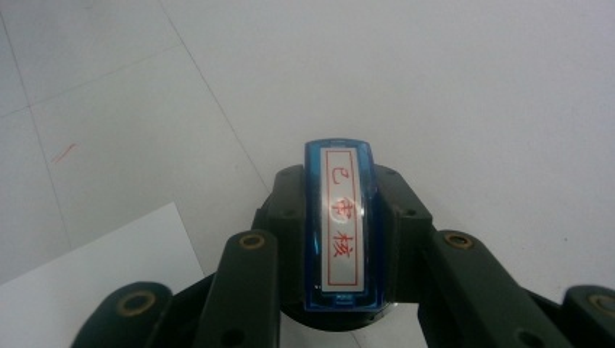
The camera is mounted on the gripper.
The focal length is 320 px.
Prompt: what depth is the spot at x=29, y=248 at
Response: 0.145 meters.

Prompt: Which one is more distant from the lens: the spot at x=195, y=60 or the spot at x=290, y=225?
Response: The spot at x=195, y=60.

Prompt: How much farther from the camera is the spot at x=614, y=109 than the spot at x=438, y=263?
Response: 0.110 meters.

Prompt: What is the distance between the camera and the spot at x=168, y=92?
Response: 0.179 meters.

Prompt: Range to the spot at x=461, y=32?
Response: 0.198 meters.

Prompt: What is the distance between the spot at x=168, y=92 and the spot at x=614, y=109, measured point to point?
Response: 0.250 meters.

